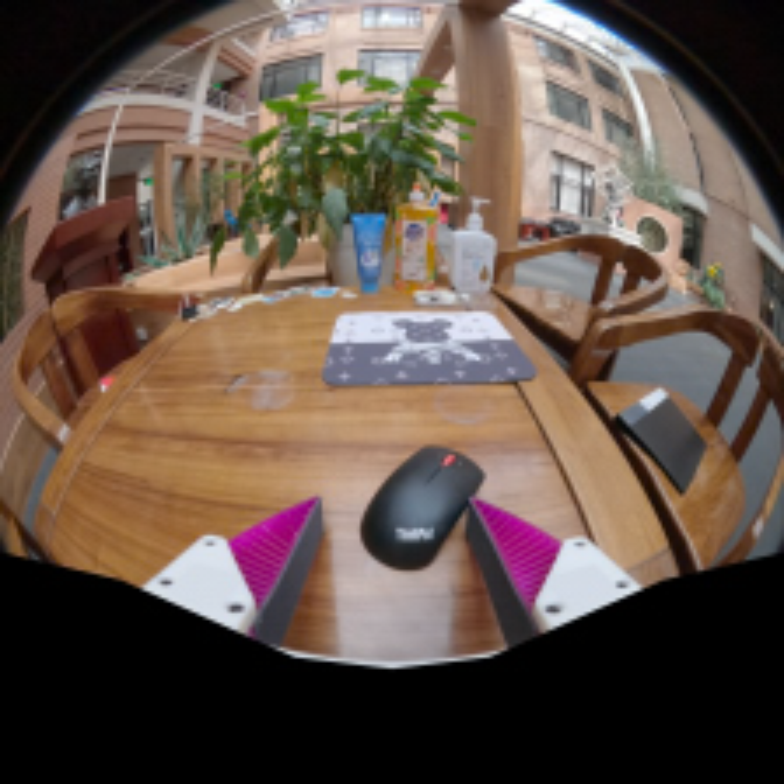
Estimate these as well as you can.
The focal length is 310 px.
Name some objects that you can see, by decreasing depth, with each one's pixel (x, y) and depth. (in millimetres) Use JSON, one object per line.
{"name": "wooden chair", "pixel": [561, 320], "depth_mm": 929}
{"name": "white pump bottle", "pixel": [474, 260], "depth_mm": 548}
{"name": "blue tube", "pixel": [369, 229], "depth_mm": 524}
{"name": "yellow liquid bottle", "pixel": [414, 222], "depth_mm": 505}
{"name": "gray mouse pad", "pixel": [369, 348], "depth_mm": 394}
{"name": "black computer mouse", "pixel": [411, 516], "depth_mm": 168}

